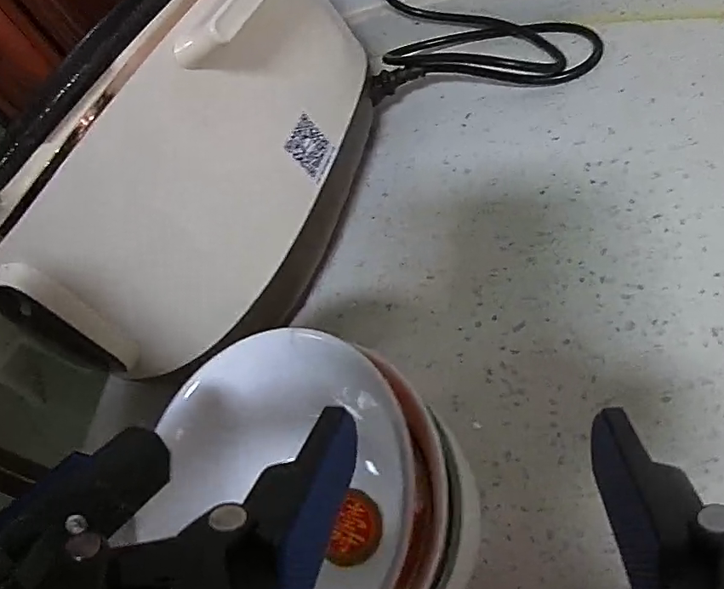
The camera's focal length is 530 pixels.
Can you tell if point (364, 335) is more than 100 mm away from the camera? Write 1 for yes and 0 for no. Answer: 1
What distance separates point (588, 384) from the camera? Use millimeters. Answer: 184 mm
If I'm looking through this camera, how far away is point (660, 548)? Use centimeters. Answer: 6.4 cm
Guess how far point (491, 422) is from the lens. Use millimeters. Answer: 198 mm
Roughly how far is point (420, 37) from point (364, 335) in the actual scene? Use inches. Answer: 9.5 in
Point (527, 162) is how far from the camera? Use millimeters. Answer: 258 mm
